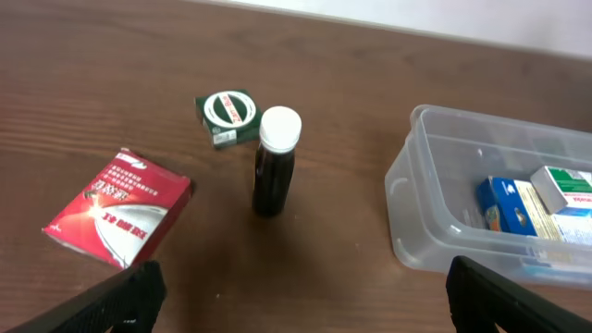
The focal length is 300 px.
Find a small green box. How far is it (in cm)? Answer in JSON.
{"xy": [228, 112], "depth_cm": 33.1}
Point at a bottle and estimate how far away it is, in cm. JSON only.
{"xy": [280, 126], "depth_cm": 21.5}
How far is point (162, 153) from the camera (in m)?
0.32
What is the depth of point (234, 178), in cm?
31.4
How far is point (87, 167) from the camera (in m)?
0.29
